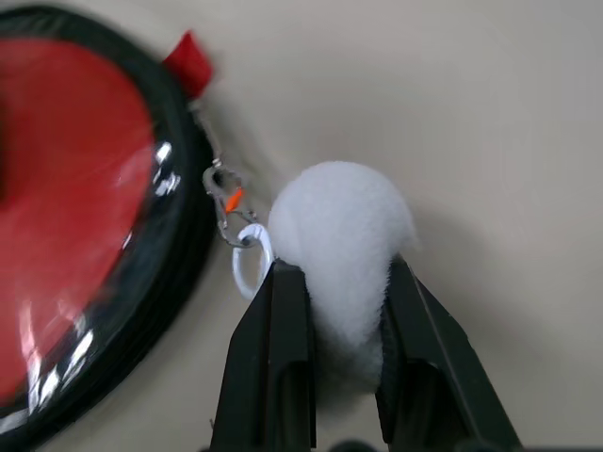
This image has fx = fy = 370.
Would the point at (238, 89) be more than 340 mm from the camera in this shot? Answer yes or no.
No.
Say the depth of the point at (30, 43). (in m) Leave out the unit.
0.157
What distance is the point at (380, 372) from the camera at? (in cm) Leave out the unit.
6.8
